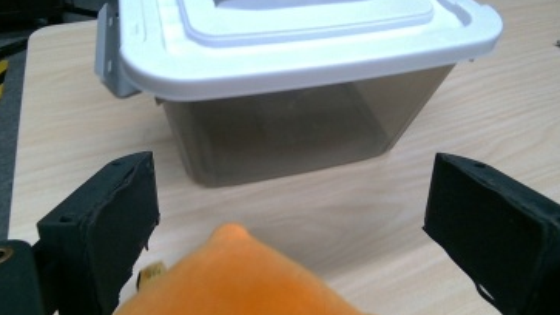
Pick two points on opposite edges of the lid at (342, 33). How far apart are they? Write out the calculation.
Actual size ≈ 21.8 cm
Edges: (121, 33), (499, 33)
Size in pixels = 499 − 121 = 378 px
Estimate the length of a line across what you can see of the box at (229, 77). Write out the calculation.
Actual size ≈ 22.8 cm
Edges: (101, 77), (445, 77)
Size in pixels = 445 − 101 = 344 px
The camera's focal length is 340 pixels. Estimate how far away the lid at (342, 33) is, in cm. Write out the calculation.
Depth = focal length × actual size ÷ size in pixels = 340 × 21.8 ÷ 378 = 19.6 cm
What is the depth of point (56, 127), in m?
0.314
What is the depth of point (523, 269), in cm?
6.6
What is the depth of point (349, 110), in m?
0.236
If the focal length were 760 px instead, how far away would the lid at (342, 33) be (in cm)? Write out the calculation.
Depth = focal length × actual size ÷ size in pixels = 760 × 21.8 ÷ 378 = 43.8 cm
